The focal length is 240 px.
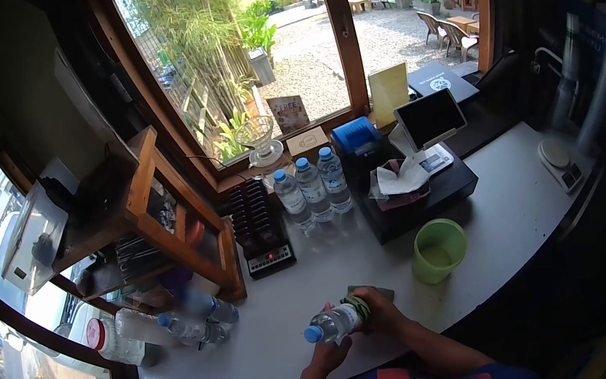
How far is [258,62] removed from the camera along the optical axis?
12.160 ft

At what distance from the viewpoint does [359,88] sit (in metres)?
0.830

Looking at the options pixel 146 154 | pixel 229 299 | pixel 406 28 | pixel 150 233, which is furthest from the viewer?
pixel 406 28

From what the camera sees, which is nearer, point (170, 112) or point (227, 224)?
point (170, 112)

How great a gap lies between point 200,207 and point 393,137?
640mm

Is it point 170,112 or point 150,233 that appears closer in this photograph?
point 150,233

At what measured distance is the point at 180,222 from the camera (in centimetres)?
57.4

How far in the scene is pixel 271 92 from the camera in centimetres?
391.5

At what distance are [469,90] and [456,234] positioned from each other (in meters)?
0.689

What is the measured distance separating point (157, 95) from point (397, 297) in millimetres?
900

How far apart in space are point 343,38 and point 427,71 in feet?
1.868

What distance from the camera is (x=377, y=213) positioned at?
61.9 centimetres

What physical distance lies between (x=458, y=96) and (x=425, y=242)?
637 mm

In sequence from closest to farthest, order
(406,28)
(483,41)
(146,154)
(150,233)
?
(150,233)
(146,154)
(483,41)
(406,28)

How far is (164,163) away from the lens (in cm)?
58.1

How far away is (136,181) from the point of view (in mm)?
392

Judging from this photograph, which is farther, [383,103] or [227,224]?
[227,224]

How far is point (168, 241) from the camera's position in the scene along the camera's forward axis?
0.471 metres

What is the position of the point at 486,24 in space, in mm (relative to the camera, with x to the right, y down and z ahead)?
(847, -743, 672)

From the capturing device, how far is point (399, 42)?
12.216 feet

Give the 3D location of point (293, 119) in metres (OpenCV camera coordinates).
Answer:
(-0.039, -0.288, 0.978)

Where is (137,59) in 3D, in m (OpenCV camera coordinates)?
(-0.499, -0.372, 0.518)

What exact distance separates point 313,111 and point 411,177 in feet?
9.030
